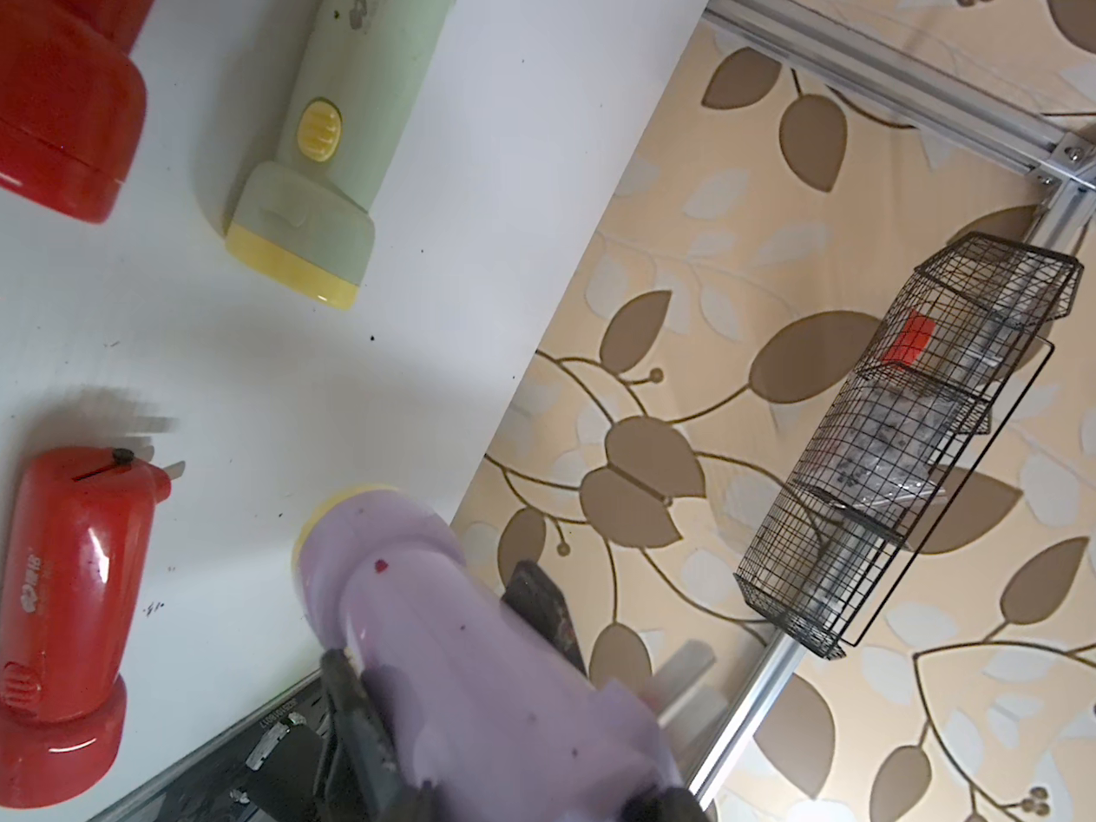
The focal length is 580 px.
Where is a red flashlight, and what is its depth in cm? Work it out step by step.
Pixel: (47, 722)
Opposite edges: (30, 807), (102, 448)
Size in the image = √((102 - 30)² + (807 - 448)²) = 366 px
Real size ≈ 12.3 cm
Depth = focal length × real size / size in the image = 580 × 12.3 / 366 = 19.5 cm
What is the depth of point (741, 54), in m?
0.65
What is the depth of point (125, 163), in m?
0.13
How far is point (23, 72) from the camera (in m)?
0.11
